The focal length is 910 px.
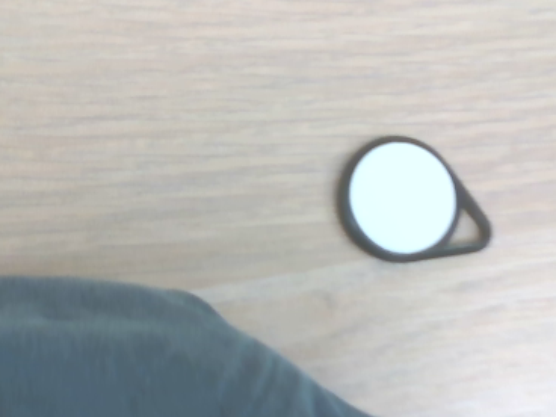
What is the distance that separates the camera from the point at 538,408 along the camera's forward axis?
25.1cm

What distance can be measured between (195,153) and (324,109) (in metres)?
0.038

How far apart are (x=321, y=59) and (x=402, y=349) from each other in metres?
0.082

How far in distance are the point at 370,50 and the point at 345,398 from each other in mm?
95

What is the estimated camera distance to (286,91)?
0.816ft

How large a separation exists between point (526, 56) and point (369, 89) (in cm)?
4.9

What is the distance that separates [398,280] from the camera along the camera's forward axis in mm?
248

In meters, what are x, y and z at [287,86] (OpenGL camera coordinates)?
(0.003, 0.033, -0.249)

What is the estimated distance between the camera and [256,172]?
243 mm

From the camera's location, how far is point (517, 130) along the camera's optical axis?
10.37 inches

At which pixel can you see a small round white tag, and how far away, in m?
(399, 195), 0.247 m

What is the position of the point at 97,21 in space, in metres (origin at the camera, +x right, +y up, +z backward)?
(-0.047, 0.048, -0.240)

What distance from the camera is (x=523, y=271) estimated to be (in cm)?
25.7

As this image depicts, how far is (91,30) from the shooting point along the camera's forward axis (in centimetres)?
23.9

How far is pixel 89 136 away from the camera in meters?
0.235
